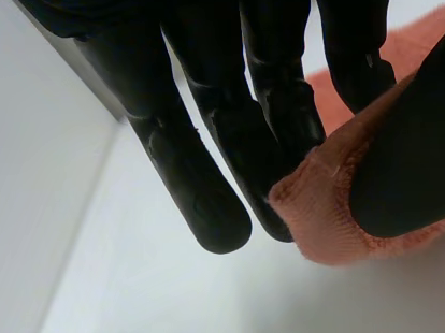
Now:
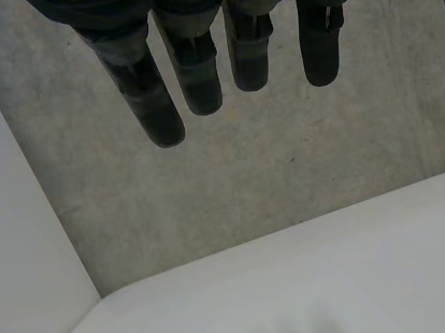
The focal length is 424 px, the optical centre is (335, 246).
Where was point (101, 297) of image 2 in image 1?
[122, 126]
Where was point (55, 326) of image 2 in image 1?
[96, 153]
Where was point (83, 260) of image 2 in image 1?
[94, 92]
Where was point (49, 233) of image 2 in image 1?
[55, 66]
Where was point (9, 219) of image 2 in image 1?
[14, 52]
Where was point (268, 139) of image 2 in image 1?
out of view
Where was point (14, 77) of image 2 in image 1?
out of view
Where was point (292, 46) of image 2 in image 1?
out of view
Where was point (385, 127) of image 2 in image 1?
out of view
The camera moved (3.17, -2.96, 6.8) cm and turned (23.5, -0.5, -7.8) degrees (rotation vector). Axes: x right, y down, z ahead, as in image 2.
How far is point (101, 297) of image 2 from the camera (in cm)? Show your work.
Same point in image 1: (122, 126)
Lens distortion: small
Without the rotation = (122, 126) rotated by (-23.5, 0.5, 7.8) degrees = (141, 277)
Parallax in x = 141 − 101 = 40 px
Pixels from centre = 141 − 335 = -194 px
Depth = (focal length × move right − pixels from centre × move ahead) / parallax = (424 × 3.17 − (-194) × 6.8) / 40 = (1344.08 − (-1319.2)) / 40 = 2663.28 / 40 = 66.6 cm
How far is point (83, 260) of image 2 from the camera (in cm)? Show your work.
Same point in image 1: (94, 92)
Lens distortion: small
Without the rotation = (94, 92) rotated by (-23.5, 0.5, 7.8) degrees = (126, 244)
Parallax in x = 126 − 83 = 43 px
Pixels from centre = 126 − 335 = -209 px
Depth = (focal length × move right − pixels from centre × move ahead) / parallax = (424 × 3.17 − (-209) × 6.8) / 43 = (1344.08 − (-1421.2)) / 43 = 2765.28 / 43 = 64.3 cm
